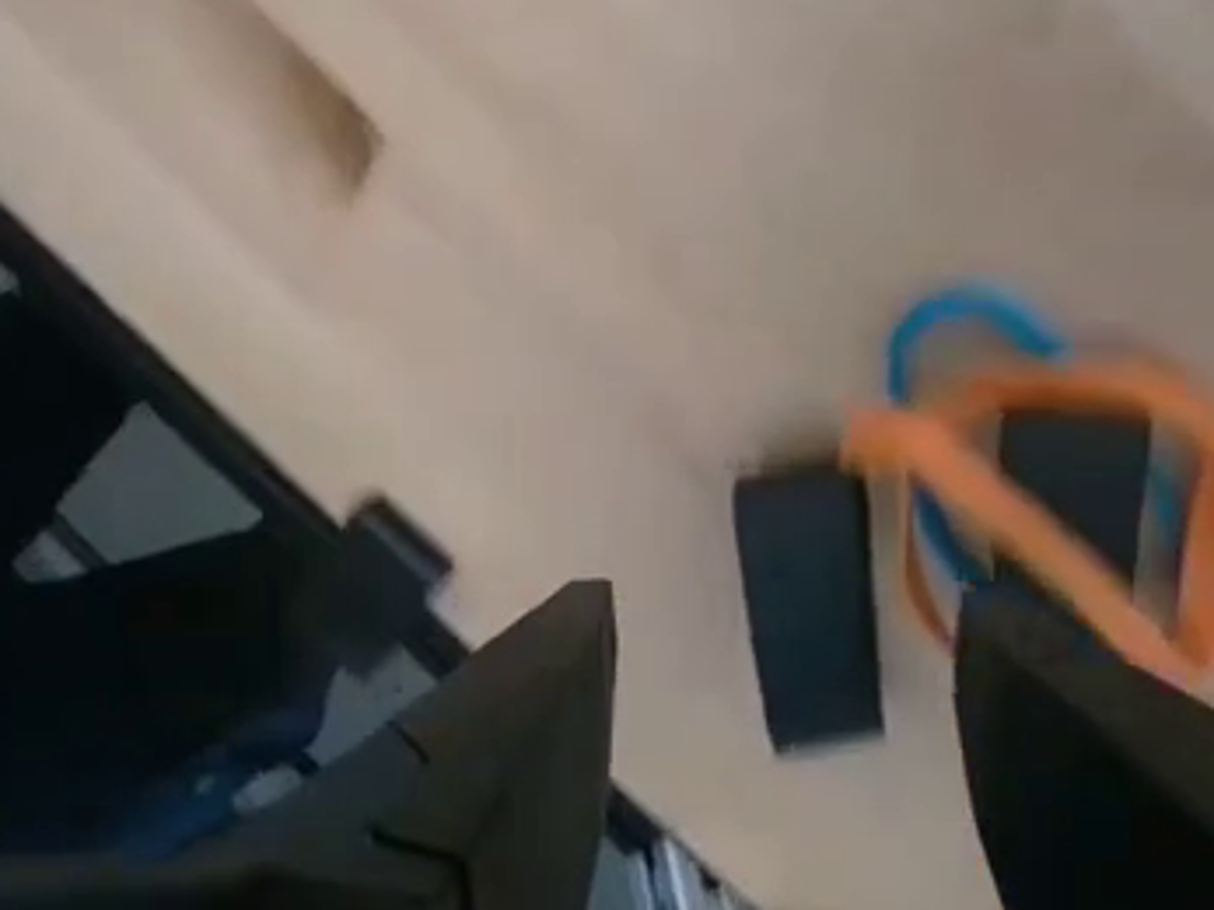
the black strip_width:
0.9 inches.
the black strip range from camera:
7.5 inches.
